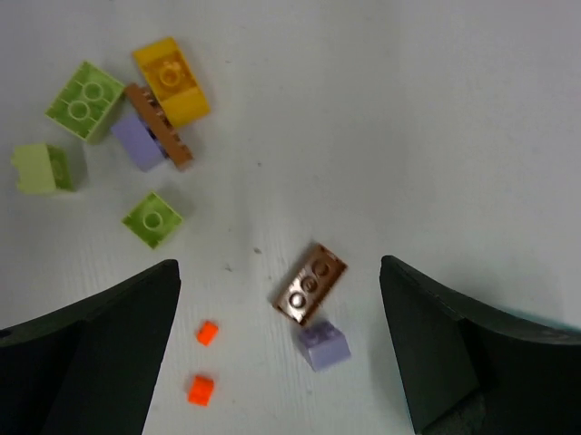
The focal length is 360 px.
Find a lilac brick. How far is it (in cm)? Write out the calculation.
Pixel: (323, 346)
Edge pixels: (314, 325), (331, 364)
Apparent span = sqrt((331 - 314)**2 + (364 - 325)**2) = 43 px
Physical span ~ 3.4 cm
Depth = focal length * physical span / apparent span = 360 * 3.4 / 43 = 28.5 cm
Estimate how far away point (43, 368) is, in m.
0.068
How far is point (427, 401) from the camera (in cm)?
9.9
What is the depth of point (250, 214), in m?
0.292
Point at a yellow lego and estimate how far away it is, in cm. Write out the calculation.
Pixel: (162, 62)
Edge pixels: (152, 44), (192, 119)
Apparent span = sqrt((192 - 152)**2 + (119 - 44)**2) = 85 px
Physical span ~ 5.9 cm
Depth = focal length * physical span / apparent span = 360 * 5.9 / 85 = 25.0 cm
